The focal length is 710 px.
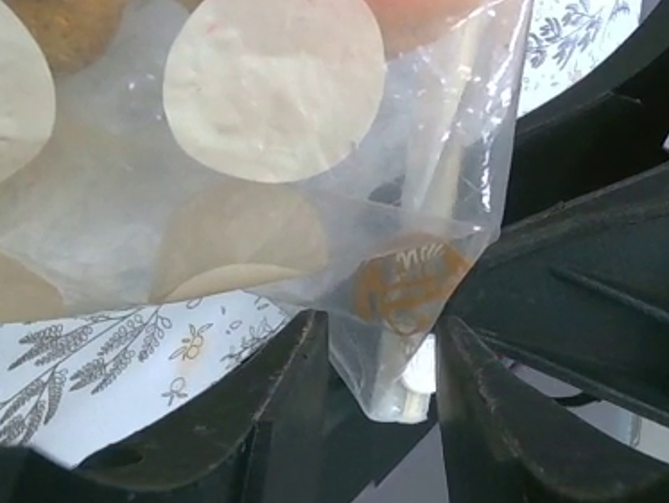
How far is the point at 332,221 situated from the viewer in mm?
104

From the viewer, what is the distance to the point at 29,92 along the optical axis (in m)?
0.072

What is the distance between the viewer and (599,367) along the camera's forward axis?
16.2 centimetres

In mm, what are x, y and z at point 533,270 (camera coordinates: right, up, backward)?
(44, -4, -151)

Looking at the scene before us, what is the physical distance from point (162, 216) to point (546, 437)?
5.5 centimetres

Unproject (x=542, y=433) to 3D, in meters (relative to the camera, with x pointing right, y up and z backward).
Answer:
(0.025, -0.022, -0.082)

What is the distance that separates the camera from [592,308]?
0.157 meters

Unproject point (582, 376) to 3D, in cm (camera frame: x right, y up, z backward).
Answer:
(5.7, -2.9, -15.8)

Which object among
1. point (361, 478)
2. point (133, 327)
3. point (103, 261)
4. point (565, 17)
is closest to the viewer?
point (103, 261)

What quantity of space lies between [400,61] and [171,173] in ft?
0.109

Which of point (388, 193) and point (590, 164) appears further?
point (590, 164)

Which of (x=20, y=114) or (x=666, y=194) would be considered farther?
(x=666, y=194)

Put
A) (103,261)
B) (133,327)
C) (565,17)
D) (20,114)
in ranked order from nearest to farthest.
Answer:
(20,114)
(103,261)
(133,327)
(565,17)

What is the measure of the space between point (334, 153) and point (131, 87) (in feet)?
0.091

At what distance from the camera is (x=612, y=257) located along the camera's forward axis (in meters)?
0.151

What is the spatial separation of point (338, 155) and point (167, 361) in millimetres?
173

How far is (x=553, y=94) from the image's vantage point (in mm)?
422

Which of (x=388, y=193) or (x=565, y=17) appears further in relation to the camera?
(x=565, y=17)

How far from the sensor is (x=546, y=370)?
0.518 feet

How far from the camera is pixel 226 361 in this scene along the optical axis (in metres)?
0.272

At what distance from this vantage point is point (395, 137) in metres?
0.099

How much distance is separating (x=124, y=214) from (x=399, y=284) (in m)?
0.052
